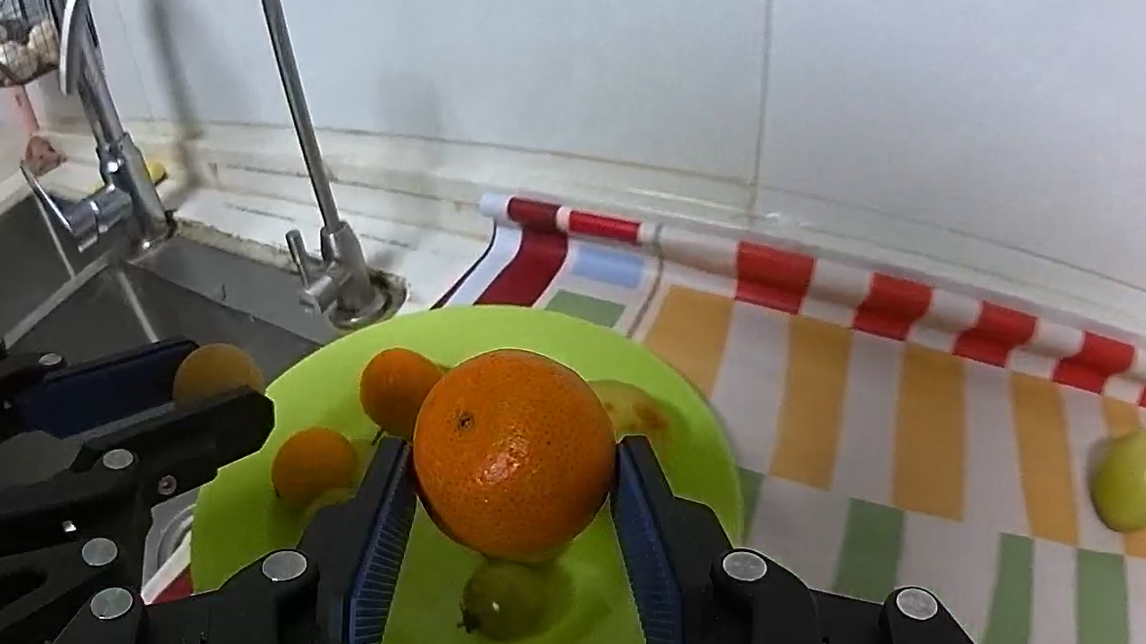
Quick check: the small orange at x=511, y=448 wider than 7.7 cm?
a: Yes
b: No
Answer: b
Roughly how far is the striped cloth at x=913, y=430 from the small orange at x=511, y=448 in the actual scene?
a: 13.2 cm
b: 23.4 cm
c: 4.2 cm
d: 7.5 cm
Answer: b
I'm trying to tell which is farther from the camera, the striped cloth or the small orange at x=511, y=448.
a: the striped cloth
b: the small orange
Answer: a
